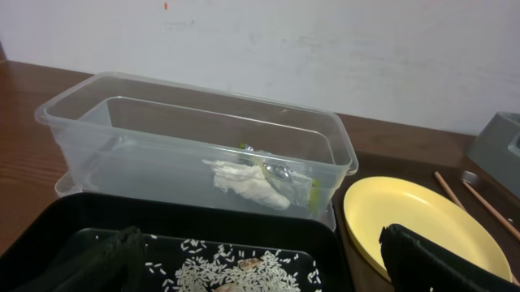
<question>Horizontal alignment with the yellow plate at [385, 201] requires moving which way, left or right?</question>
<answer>Right, no doubt.</answer>
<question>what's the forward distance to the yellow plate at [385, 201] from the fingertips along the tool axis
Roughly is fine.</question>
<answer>0.22 m or so.</answer>
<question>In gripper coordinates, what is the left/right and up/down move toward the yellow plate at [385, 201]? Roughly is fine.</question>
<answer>It's 0.17 m right and 0.16 m down.</answer>
